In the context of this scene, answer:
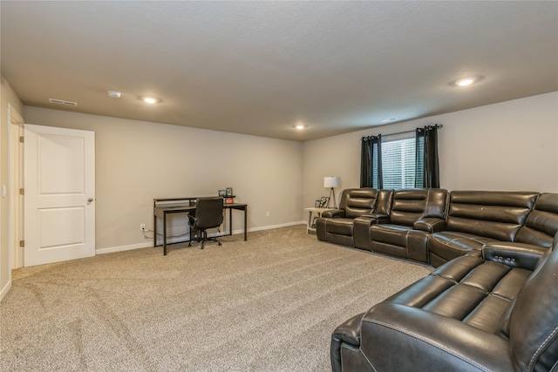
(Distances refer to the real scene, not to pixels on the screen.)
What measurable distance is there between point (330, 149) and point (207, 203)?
340cm

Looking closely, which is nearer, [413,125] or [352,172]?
[413,125]

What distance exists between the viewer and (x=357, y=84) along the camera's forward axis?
3.00 metres

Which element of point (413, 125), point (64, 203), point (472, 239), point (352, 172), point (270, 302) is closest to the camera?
point (270, 302)

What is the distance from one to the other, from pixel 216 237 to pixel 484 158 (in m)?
4.89

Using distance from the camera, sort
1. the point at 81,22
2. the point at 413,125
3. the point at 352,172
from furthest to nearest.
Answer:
the point at 352,172 → the point at 413,125 → the point at 81,22

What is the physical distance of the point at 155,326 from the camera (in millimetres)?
2107

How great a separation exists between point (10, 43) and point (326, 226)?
4.60 metres

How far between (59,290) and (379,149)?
5.42 meters

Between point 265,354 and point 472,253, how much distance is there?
225cm

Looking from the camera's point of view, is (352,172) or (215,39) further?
(352,172)

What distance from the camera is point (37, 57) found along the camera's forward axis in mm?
2324

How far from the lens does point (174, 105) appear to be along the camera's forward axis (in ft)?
12.4

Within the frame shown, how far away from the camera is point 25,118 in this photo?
3764 mm

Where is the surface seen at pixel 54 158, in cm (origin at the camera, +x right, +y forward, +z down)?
(-329, 379, -40)

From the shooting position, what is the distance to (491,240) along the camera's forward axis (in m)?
3.12

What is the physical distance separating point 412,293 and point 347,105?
2894 millimetres

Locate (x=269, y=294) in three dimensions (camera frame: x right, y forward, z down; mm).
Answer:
(-95, 2688, 1122)

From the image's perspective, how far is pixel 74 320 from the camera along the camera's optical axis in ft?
7.23

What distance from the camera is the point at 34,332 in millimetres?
2029

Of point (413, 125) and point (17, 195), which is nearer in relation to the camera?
point (17, 195)

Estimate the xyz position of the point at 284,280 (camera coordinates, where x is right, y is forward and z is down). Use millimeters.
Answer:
(67, 3041, 1116)

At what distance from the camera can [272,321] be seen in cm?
217
